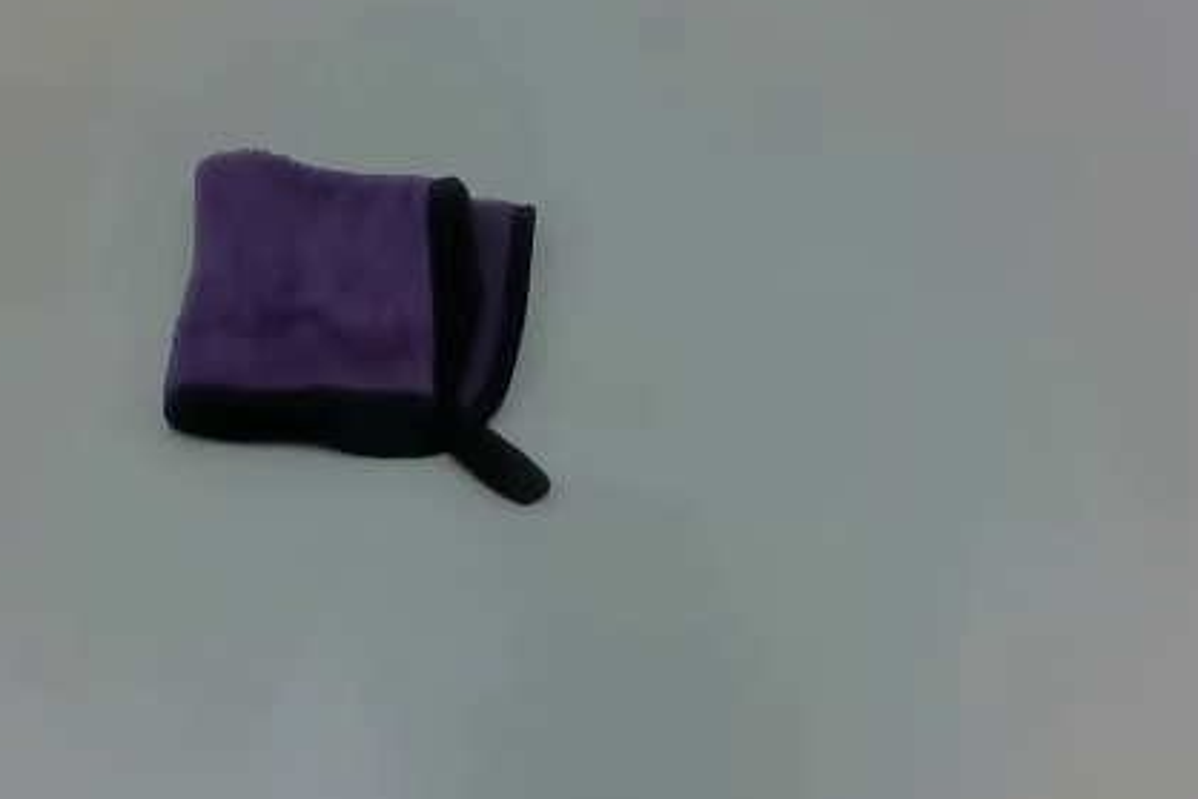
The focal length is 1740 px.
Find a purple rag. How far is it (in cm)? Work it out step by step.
Position in the image: (356, 302)
Edge pixels: (187, 298), (516, 345)
Size in the image = √((516 - 187)² + (345 - 298)²) = 332 px
Physical size ≈ 11.1 cm
Distance from the camera = focal length · physical size / size in the image = 1740 · 11.1 / 332 = 58.2 cm
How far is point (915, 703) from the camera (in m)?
0.524
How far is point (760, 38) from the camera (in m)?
0.674
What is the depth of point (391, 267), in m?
0.590
